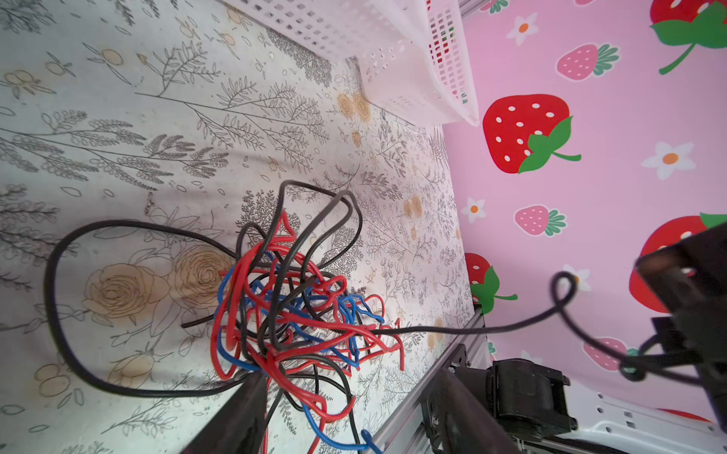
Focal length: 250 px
what is distance of the spot at pixel x=456, y=328 to the camera

48.1 cm

Is it the spot at pixel x=480, y=399 or the spot at pixel x=459, y=391 that's farther from the camera?

the spot at pixel x=480, y=399

What's the camera depth reading for the spot at pixel x=415, y=258?

40.9 cm

